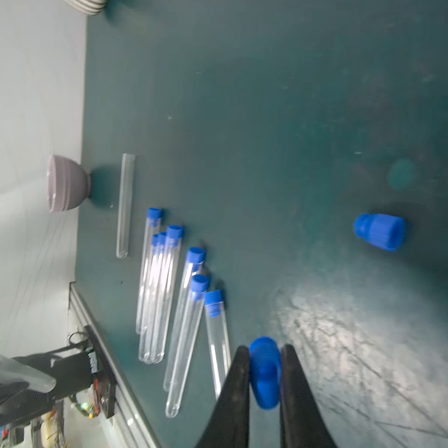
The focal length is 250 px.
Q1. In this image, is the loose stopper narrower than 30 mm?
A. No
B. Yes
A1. B

